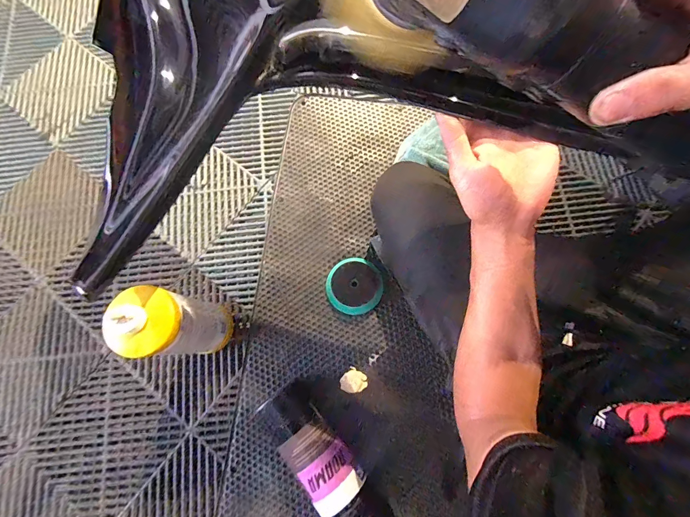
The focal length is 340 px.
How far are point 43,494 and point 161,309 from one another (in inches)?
16.74

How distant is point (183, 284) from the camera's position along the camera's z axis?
61.1 cm

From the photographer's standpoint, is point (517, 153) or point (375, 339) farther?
point (375, 339)

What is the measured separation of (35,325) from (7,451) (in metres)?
0.20

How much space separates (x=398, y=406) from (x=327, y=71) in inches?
18.82

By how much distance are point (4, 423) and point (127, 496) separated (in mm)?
248

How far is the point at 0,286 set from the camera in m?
0.61

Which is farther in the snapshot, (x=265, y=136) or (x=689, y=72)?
(x=265, y=136)

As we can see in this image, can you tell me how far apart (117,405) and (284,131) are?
57.4 centimetres

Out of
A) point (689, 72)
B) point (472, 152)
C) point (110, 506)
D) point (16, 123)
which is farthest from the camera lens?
point (16, 123)

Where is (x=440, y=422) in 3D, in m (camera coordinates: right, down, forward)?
(0.148, 0.252, 0.518)

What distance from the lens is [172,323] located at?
402 mm

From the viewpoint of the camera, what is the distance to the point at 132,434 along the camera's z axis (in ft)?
1.82

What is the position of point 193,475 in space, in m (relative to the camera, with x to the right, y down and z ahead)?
(-0.240, 0.344, 0.533)

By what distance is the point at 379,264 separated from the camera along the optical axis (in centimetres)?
58.3

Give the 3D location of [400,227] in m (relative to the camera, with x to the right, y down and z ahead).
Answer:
(0.091, -0.051, 0.554)

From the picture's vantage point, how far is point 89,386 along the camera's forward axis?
22.48 inches

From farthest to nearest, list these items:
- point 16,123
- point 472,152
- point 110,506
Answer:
point 16,123 → point 110,506 → point 472,152

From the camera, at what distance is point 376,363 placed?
56.2 cm

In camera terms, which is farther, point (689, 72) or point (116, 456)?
point (116, 456)

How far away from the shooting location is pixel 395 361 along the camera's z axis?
0.56m

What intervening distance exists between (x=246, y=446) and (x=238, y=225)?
0.38 metres

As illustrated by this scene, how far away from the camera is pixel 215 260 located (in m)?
0.62
